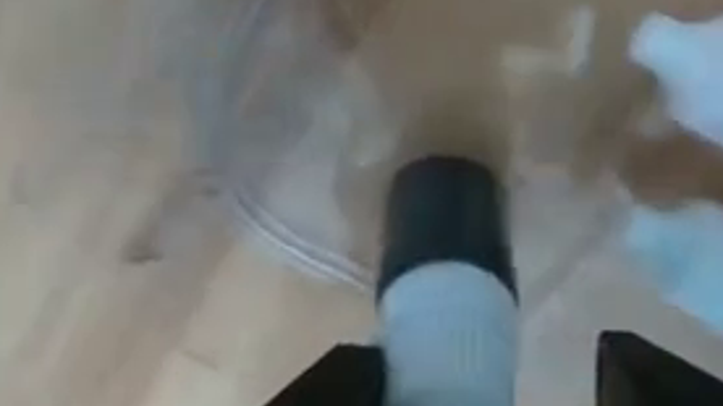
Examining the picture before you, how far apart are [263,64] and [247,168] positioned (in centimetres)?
1.9

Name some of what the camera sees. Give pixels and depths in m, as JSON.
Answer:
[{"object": "pale cap", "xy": [444, 310], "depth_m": 0.099}]

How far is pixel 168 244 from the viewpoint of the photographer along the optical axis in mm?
150

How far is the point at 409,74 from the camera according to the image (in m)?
0.12

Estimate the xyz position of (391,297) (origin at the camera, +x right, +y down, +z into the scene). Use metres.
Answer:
(0.004, 0.012, 0.105)

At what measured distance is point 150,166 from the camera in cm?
14.0

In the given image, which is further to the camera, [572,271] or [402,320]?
[572,271]

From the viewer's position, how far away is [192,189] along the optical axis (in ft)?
0.47

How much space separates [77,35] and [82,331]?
0.06m

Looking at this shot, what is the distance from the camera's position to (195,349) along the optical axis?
0.536 ft

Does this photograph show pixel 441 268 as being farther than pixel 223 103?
No

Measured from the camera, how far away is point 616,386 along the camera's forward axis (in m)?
0.09

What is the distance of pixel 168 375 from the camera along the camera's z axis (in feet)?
0.55

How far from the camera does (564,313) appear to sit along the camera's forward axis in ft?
0.47

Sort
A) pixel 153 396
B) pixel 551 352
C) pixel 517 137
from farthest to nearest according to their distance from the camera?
pixel 153 396
pixel 551 352
pixel 517 137

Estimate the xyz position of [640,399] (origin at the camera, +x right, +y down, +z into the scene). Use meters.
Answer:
(0.030, 0.021, 0.087)

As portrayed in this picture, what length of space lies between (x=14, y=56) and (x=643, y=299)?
0.353ft
